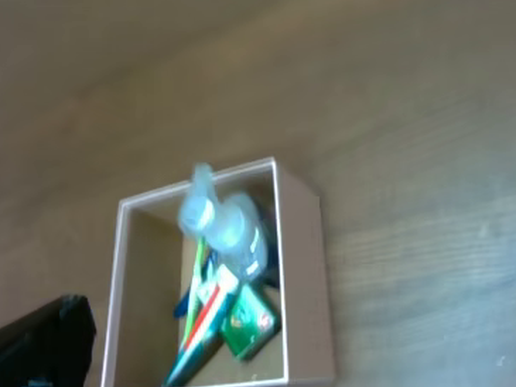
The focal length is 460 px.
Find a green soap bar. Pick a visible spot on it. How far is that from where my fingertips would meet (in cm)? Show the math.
Where the fingertips would meet: at (303, 323), depth ≈ 9.5 cm
Green soap bar: at (249, 326), depth ≈ 44.9 cm
Ahead = object depth - fingertip depth = 44.9 - 9.5 = 35.4 cm
Right of the fingertips ≈ -5.3 cm
Down from the fingertips ≈ 13.4 cm
Straight-line distance = √(ahead² + right² + down²) = √(35.4² + (-5.3)² + 13.4²) = 38.2 cm
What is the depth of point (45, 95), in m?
0.788
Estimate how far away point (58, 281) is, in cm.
62.6
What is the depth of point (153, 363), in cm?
46.3
